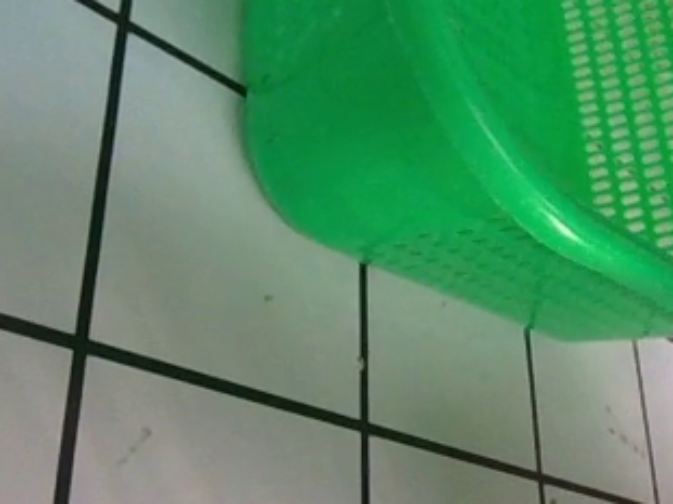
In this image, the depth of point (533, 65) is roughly 432 mm.
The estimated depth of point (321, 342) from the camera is 266 mm.
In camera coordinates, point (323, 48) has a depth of 235 mm.
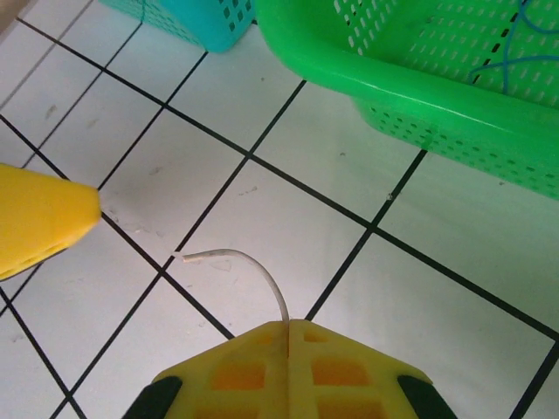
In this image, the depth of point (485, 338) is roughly 163 mm.
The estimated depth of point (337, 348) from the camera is 74 mm.
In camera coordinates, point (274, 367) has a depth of 66 mm.
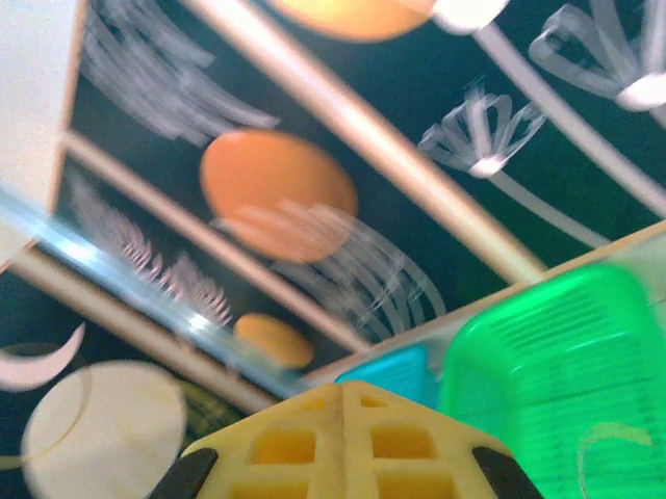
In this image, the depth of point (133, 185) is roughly 651 mm.
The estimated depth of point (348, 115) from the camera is 451 mm.
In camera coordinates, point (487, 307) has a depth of 589 mm.
